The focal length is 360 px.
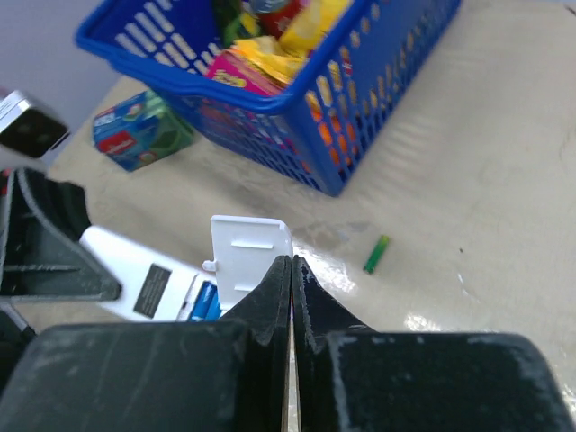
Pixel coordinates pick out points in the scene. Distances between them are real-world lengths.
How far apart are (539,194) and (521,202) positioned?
0.019 metres

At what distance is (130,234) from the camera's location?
50.1cm

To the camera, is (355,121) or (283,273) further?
(355,121)

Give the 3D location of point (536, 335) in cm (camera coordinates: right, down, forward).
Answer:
(20.9, 9.8, 30.2)

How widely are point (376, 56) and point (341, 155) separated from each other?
9.6 cm

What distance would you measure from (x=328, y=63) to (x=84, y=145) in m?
0.555

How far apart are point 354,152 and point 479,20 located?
268mm

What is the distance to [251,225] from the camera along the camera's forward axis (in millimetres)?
142

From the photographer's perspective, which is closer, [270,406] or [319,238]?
[270,406]

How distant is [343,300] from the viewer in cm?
36.9

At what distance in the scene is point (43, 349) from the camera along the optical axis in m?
0.033

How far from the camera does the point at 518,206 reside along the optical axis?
0.350 m

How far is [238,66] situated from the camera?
33.4cm

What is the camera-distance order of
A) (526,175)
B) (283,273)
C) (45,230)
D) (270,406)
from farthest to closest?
(526,175) > (45,230) > (283,273) > (270,406)

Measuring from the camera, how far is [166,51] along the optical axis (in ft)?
1.379

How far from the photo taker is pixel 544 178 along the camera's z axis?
1.157ft

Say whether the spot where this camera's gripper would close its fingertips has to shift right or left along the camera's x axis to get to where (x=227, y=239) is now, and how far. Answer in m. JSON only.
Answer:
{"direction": "left", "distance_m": 0.027}

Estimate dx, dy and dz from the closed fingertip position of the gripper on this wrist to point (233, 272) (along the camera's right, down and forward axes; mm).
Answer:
(-26, 5, 9)

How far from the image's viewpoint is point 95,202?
1.816 feet

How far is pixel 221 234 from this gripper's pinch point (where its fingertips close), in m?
0.032

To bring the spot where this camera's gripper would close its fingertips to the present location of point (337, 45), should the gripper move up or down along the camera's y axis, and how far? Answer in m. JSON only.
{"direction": "up", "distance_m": 0.137}

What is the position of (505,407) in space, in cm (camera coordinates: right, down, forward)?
(1.8, 1.6, 2.9)

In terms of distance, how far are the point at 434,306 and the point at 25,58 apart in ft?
2.331

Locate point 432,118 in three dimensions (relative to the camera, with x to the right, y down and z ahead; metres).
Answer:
(0.165, -0.124, 0.422)

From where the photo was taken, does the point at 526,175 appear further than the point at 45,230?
Yes

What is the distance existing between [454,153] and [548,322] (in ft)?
0.632

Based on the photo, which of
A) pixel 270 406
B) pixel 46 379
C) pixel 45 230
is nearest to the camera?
pixel 46 379
